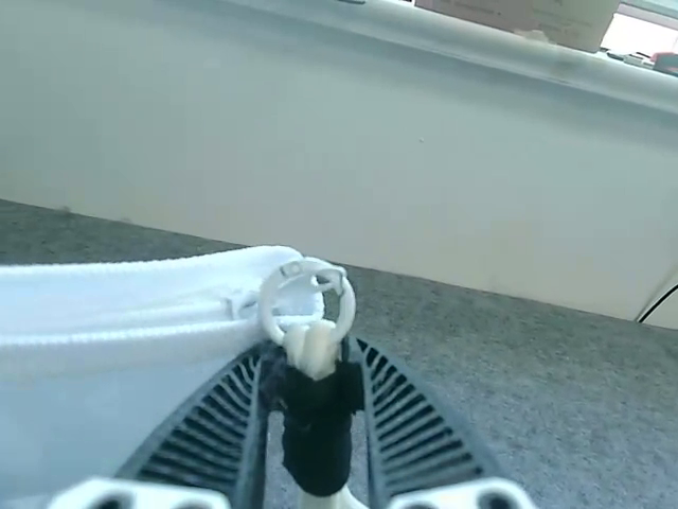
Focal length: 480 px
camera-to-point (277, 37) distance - 42.9 cm
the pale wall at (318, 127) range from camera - 47.0 cm
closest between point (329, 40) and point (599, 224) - Point (329, 40)
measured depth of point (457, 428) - 9.0 cm
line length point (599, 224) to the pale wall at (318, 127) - 32.4 cm
